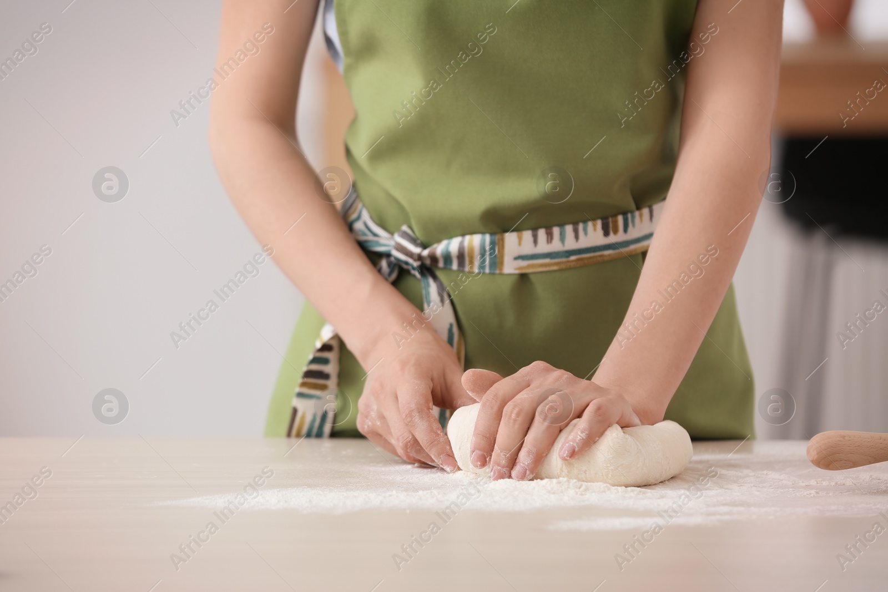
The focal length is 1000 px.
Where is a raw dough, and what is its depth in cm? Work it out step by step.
Pixel: (598, 460)
Edges: (450, 442), (690, 460)
Size in the image = √((690 - 450)² + (460 - 442)²) = 241 px
Actual size ≈ 19.5 cm
Depth = focal length · actual size / size in the image = 1000 · 19.5 / 241 = 80.9 cm
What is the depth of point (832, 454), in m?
0.785
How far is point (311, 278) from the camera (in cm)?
111.7
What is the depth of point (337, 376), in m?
1.188
